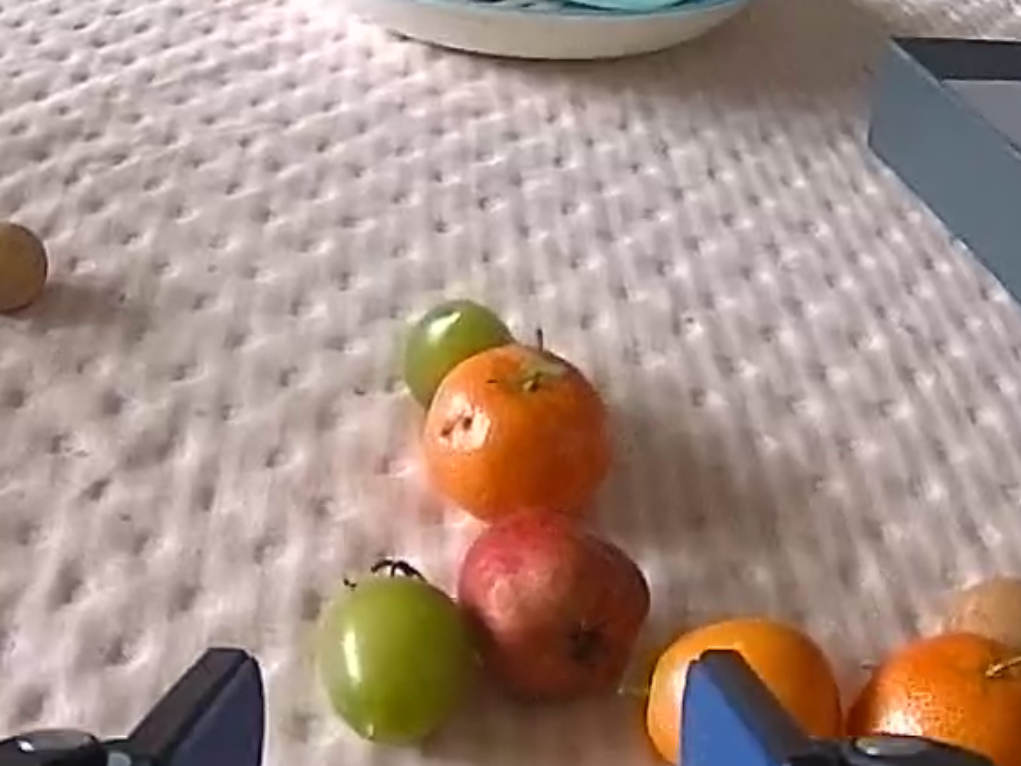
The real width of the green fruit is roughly thirty millimetres.
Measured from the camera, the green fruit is two hundred twenty-five millimetres away.
